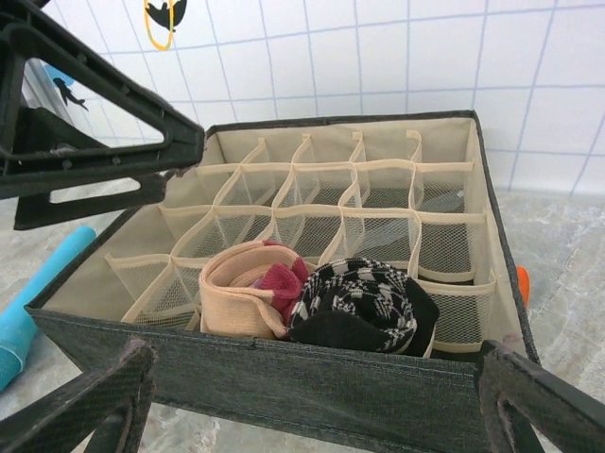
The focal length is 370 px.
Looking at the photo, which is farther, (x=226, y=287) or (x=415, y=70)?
(x=415, y=70)

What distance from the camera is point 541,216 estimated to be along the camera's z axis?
407mm

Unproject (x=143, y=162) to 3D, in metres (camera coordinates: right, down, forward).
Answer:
(-0.058, -0.023, 0.132)

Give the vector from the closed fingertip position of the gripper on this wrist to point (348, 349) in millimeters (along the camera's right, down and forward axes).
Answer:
(20, 29, 96)

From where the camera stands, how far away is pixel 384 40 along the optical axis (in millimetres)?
445

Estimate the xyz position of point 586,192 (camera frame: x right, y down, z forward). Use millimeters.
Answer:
(350, -43, 456)

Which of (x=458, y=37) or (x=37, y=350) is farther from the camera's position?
(x=458, y=37)

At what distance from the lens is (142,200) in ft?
0.72

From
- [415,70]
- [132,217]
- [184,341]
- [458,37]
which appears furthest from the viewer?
[415,70]

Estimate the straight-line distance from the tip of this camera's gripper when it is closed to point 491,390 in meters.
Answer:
0.04

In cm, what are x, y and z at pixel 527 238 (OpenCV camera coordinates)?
(23.0, 1.2, 38.2)

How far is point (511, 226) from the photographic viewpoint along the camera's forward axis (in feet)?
1.31

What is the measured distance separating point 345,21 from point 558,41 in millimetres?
232

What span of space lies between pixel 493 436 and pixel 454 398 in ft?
0.37

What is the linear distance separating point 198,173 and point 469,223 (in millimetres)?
301

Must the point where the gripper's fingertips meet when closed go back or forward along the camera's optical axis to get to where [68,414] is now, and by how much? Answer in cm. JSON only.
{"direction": "back", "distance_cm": 3.2}

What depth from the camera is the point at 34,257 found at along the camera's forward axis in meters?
0.49

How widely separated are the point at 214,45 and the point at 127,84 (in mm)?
464

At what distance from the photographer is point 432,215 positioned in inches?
12.00

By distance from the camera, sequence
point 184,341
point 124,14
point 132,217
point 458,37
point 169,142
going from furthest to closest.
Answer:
1. point 124,14
2. point 458,37
3. point 132,217
4. point 184,341
5. point 169,142

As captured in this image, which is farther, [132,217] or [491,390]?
[132,217]

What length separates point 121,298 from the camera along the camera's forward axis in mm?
310

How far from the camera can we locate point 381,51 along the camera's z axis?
45.3 cm

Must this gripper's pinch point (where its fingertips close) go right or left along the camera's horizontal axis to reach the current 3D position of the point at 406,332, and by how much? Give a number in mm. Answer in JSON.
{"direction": "right", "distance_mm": 52}

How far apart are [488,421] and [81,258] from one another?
0.30 m

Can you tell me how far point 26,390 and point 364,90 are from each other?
1.603 feet

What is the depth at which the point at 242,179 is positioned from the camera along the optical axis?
42.2cm
